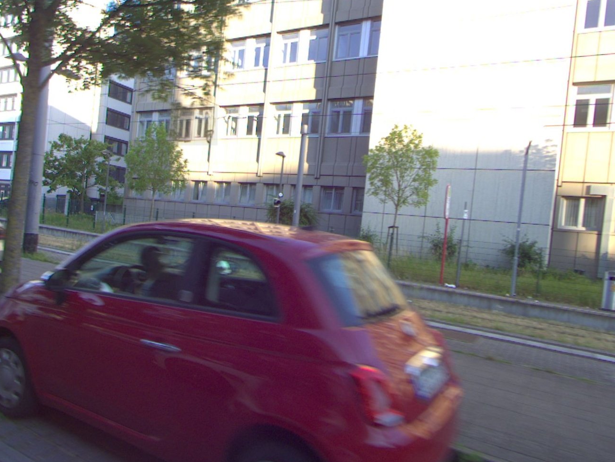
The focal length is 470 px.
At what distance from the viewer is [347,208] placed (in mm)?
28839

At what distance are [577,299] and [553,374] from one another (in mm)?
11760

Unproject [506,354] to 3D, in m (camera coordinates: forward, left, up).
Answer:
(6.49, -2.69, -1.61)

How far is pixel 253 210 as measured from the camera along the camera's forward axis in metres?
32.1

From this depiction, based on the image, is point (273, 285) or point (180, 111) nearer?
point (273, 285)

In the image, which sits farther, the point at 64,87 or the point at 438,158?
the point at 438,158

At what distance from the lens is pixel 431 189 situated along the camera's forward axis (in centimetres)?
2369

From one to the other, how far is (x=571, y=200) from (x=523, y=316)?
12756 mm

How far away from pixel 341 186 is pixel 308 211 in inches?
167

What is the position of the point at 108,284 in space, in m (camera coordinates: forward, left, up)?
(3.07, 1.34, -0.34)

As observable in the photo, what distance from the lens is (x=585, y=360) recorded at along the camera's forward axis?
6612mm

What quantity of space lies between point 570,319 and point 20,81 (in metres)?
13.9

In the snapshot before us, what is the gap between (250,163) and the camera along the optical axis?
3246 centimetres

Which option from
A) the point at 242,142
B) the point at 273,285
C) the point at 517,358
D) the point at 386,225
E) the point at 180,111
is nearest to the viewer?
the point at 273,285

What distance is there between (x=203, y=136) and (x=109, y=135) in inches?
1026

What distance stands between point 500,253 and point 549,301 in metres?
6.31

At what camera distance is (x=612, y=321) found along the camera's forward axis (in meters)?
12.9

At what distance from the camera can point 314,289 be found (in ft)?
7.47

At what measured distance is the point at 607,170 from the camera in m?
22.7

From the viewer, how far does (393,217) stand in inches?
967

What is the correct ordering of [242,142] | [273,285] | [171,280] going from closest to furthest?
[273,285] → [171,280] → [242,142]

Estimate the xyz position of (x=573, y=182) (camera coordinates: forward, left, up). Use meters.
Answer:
(23.39, -12.71, 2.23)

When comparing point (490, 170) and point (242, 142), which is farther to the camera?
point (242, 142)
